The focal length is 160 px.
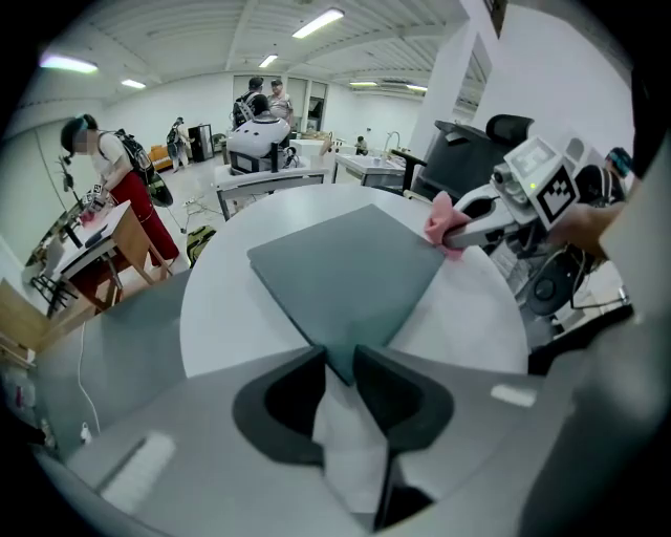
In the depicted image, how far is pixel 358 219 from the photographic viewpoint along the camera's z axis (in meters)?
0.218

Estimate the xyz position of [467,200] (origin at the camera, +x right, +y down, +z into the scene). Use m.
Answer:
(0.186, -0.099, 0.183)

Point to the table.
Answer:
(125,234)

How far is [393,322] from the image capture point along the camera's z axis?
140mm

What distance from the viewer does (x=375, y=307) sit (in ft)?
0.472

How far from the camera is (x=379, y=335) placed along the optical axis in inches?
5.16

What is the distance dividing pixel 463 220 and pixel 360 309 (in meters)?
0.178

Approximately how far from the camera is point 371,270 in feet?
0.549

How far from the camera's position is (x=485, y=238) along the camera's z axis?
6.05 inches

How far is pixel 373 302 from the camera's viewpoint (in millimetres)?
146

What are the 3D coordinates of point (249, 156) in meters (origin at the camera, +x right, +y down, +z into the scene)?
(-0.533, -0.658, 0.736)

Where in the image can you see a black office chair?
[493, 136]

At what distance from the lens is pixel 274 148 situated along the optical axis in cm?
73.6

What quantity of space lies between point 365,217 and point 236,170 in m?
1.039

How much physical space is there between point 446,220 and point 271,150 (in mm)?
996
